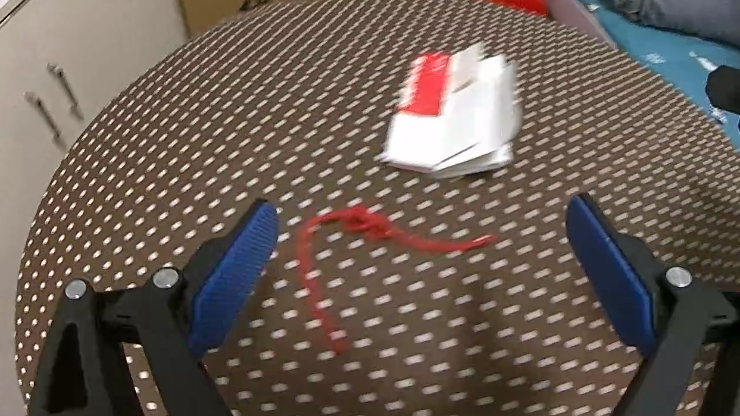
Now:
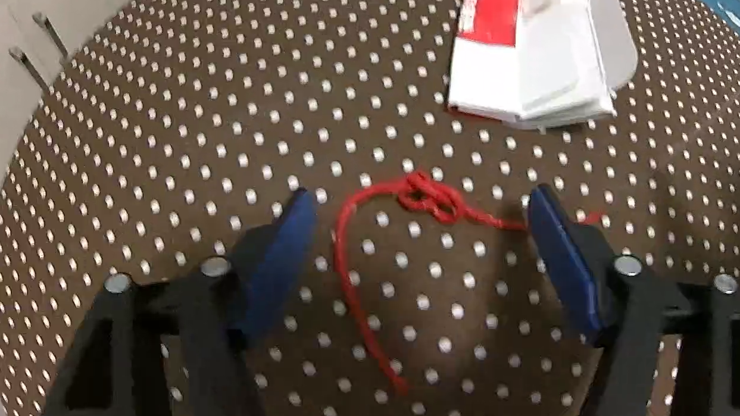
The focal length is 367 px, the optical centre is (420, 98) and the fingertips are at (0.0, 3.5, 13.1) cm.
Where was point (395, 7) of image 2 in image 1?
[356, 83]
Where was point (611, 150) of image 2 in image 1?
[517, 190]
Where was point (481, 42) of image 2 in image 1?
[415, 114]
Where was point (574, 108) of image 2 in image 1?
[476, 162]
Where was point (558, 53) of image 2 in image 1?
[471, 119]
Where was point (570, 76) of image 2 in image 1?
[476, 137]
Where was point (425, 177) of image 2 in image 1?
[364, 211]
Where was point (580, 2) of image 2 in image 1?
[493, 80]
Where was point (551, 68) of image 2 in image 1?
[464, 131]
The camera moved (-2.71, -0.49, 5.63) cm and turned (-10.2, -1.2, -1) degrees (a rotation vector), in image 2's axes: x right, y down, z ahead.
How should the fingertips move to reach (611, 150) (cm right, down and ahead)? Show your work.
Same point in image 1: (517, 190)
Lens distortion: too large to triangulate
Depth: about 15.1 cm
Right of the camera: about 8.8 cm
Down from the camera: about 2.4 cm
From the fingertips = (right, down, depth) - fingertips = (8.8, 2.4, 15.1) - (0.0, 3.5, 13.1) = (8.8, -1.1, 2.0) cm
If I closed now, would that point be between the fingertips? no
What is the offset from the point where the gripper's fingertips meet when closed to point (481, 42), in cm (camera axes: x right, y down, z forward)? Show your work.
Same point in image 1: (415, 114)
Lens distortion: small
Without the rotation = (415, 114) rotated by (10.2, 1.2, 1) degrees = (423, 48)
Shift in x = 423 - 481 = -58 px
Pixels from centre = 423 - 420 = 3 px
Depth = (focal length * move right - pixels from centre * move ahead) / shift = (367 * (-2.71) - 3 * 5.63) / (-58) = (-994.57 - 16.89) / (-58) = -1011.46 / (-58) = 17.4 cm
Right of the camera = (x - centre x) * depth / focal length = (481 - 420) * 17.4 / 367 = 2.9 cm
Down from the camera = (y - centre y) * depth / focal length = (42 - 98) * 17.4 / 367 = -2.7 cm
From the fingertips = (right, down, depth) - fingertips = (2.9, -2.7, 17.4) - (0.0, 3.5, 13.1) = (2.9, -6.2, 4.3) cm
If I closed now, would that point be between the fingertips? no
